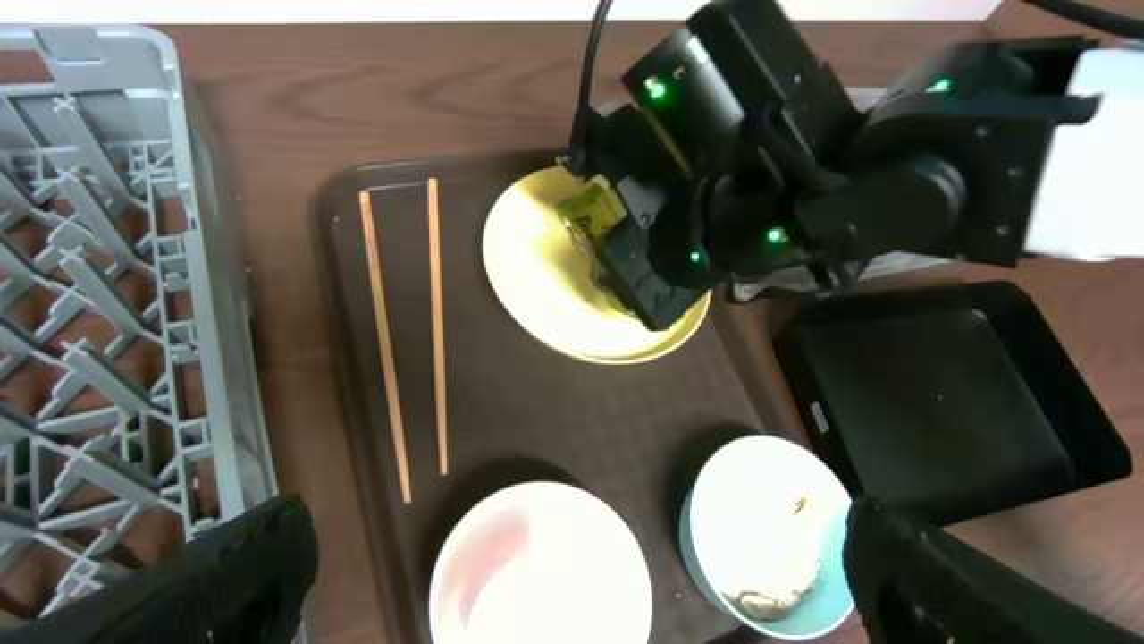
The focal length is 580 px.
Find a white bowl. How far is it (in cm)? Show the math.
Position in the image: (542, 580)
Endpoints: (437, 563), (644, 563)
Span in the image = 644 - 437 = 207 px
Actual span ≈ 11.4 cm
Depth = focal length × actual span / span in the image = 580 × 11.4 / 207 = 31.9 cm
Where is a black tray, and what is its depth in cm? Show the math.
Position in the image: (614, 430)
Endpoints: (347, 422), (742, 385)
Span in the image = √((742 - 347)² + (422 - 385)²) = 397 px
Actual span ≈ 28.9 cm
Depth = focal length × actual span / span in the image = 580 × 28.9 / 397 = 42.2 cm
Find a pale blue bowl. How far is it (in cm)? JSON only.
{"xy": [819, 614], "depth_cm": 35.6}
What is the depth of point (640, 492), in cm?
39.4
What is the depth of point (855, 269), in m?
0.23
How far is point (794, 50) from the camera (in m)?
0.23
